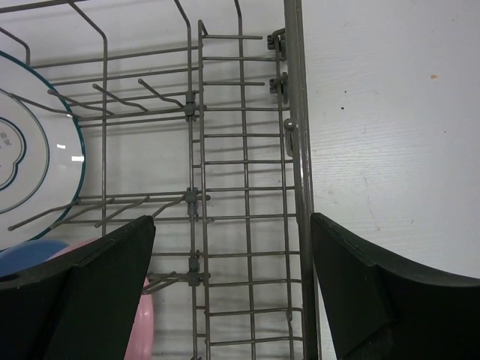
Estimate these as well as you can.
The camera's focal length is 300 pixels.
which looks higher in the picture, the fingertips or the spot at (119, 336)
the fingertips
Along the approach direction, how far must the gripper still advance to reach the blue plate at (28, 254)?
0.026 m
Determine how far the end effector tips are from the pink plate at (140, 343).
0.217 m
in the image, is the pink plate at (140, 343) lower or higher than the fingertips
lower
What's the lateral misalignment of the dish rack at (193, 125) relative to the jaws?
left: 0.052 m
